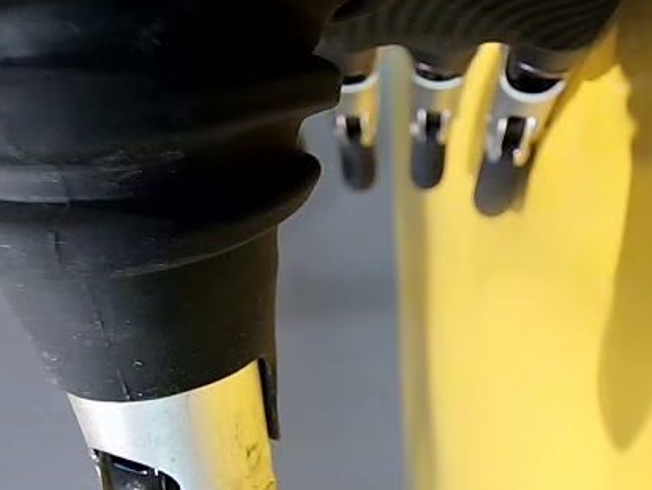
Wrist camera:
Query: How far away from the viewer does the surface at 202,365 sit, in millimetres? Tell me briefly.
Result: The camera is separated from the surface at 202,365 by 68 mm.
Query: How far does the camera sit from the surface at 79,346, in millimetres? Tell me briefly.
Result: The distance from the camera to the surface at 79,346 is 66 mm.
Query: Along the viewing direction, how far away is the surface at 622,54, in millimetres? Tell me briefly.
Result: The depth of the surface at 622,54 is 108 mm.
